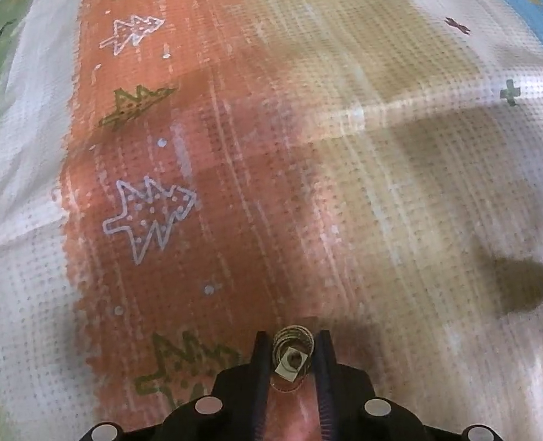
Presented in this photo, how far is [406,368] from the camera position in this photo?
0.110 metres

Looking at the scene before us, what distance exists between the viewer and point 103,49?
175 mm

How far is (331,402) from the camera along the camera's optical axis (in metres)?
0.075

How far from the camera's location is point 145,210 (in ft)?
0.446

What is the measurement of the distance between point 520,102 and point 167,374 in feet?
0.716

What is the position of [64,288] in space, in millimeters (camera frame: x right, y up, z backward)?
(-90, -27, -124)

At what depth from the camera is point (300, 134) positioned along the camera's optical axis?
0.469 ft

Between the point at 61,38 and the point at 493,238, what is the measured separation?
293mm

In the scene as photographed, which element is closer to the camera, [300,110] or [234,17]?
[300,110]

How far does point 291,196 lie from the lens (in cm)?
13.5

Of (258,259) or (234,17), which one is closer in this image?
(258,259)

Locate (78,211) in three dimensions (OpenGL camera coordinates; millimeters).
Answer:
(-87, 6, -135)

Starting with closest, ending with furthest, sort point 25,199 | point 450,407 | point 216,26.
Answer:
point 450,407 < point 25,199 < point 216,26

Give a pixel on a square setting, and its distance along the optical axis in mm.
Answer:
(291, 356), 115 mm

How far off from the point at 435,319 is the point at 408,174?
0.201ft

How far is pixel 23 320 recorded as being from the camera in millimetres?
119

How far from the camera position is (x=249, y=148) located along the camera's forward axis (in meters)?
0.143

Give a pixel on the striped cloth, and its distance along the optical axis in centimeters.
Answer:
[341,64], 15.4 centimeters

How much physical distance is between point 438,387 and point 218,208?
0.112 metres
